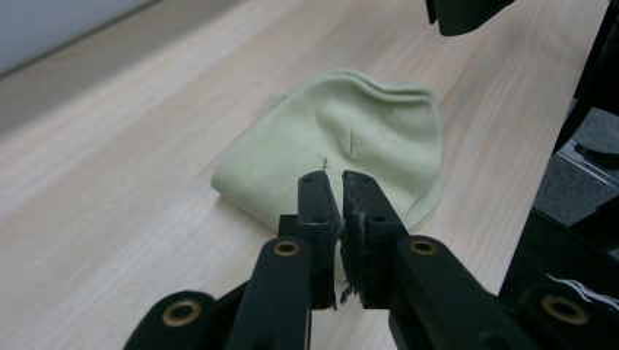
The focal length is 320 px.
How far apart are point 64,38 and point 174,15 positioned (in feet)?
0.197

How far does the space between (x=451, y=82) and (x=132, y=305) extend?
217 millimetres

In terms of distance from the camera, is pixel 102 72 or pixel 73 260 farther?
pixel 102 72

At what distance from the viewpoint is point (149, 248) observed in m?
0.133

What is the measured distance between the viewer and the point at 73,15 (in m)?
0.155

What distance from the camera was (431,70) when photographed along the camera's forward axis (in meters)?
0.210

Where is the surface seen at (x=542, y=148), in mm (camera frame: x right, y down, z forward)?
(146, -17, 197)

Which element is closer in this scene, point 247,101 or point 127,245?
point 127,245

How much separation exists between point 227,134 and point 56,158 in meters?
0.076

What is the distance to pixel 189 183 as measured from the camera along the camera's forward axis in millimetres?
148

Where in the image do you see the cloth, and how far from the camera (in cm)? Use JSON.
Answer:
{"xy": [351, 137], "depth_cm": 13.9}

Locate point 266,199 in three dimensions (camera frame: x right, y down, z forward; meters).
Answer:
(-0.018, 0.010, 0.131)

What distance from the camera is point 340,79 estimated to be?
142 mm

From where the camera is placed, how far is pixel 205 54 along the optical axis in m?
0.183

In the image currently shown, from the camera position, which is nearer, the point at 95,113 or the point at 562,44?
the point at 95,113

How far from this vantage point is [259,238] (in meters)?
0.143

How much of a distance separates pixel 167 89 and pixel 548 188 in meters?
1.236

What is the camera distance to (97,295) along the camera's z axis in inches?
4.81
